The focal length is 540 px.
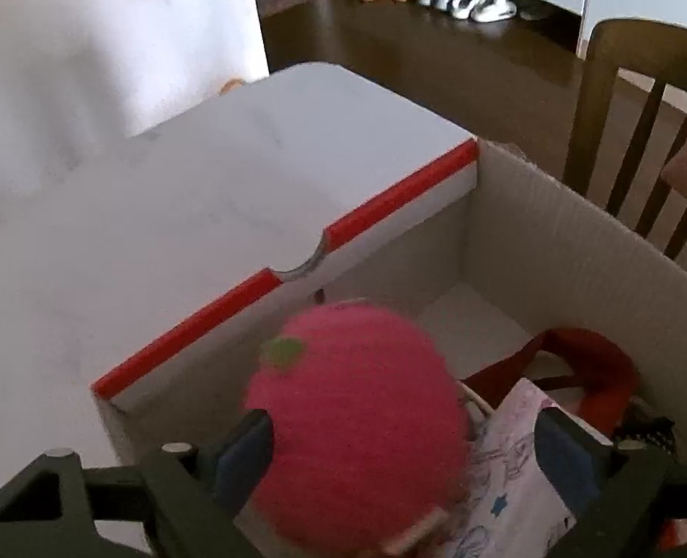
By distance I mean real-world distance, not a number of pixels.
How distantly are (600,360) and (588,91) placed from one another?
476mm

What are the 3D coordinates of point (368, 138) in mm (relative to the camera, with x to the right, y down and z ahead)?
(19, -114, 426)

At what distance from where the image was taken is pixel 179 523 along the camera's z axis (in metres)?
0.072

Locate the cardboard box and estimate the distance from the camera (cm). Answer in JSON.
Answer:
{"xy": [649, 271], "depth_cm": 20.2}

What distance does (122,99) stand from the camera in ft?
3.585

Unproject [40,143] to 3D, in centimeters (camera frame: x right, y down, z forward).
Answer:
(-66.8, -29.1, 100.9)

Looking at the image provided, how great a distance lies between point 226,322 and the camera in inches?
8.16

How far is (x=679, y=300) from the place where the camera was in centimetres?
19.4

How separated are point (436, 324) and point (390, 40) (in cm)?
192.8

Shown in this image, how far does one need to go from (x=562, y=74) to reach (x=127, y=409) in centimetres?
194.8

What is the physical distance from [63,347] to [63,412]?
0.162 feet

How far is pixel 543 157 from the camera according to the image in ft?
4.770

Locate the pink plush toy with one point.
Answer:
(356, 422)

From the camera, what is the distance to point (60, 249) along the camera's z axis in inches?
15.10

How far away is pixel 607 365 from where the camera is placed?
0.802 feet

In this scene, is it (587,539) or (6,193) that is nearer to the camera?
(587,539)

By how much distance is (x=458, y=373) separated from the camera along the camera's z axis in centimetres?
28.8

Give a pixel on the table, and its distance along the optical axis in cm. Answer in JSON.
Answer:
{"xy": [86, 242], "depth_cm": 38.4}

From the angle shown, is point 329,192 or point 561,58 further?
point 561,58

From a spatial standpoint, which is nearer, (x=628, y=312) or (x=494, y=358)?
(x=628, y=312)
